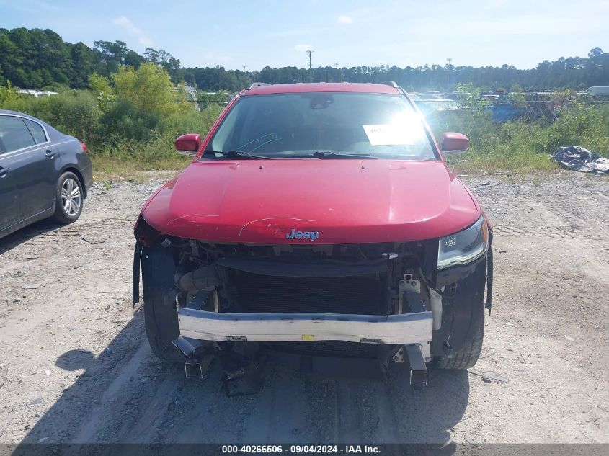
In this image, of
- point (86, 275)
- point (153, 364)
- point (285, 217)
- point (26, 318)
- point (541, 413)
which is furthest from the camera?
point (86, 275)

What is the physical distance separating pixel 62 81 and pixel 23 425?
58403 millimetres

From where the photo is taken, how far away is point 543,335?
3.57 metres

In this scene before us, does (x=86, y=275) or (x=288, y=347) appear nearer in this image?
(x=288, y=347)

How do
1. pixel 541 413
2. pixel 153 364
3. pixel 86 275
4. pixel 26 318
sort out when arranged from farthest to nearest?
pixel 86 275, pixel 26 318, pixel 153 364, pixel 541 413

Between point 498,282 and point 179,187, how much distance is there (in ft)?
10.3

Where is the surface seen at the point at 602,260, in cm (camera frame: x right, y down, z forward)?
(310, 34, 502)

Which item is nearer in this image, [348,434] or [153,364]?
[348,434]

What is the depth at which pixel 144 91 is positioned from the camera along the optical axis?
1497 cm

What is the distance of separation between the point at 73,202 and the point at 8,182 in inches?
53.8

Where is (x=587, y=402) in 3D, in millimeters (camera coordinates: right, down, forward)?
(1638, 1011, 2793)

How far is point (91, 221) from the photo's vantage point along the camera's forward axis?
6617 mm

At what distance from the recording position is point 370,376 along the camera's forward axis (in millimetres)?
2482

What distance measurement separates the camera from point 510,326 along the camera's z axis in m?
3.70

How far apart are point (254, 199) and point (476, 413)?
1714 millimetres

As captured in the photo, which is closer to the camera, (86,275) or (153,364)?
(153,364)

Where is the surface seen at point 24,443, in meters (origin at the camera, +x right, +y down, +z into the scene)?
(-1.44, 1.11, 2.48)

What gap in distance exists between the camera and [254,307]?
8.46 ft

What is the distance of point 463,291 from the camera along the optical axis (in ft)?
8.03

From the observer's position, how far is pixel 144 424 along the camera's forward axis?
8.59ft

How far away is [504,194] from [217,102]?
13651 mm

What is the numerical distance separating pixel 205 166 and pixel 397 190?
1.29m

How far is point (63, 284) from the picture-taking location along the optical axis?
178 inches
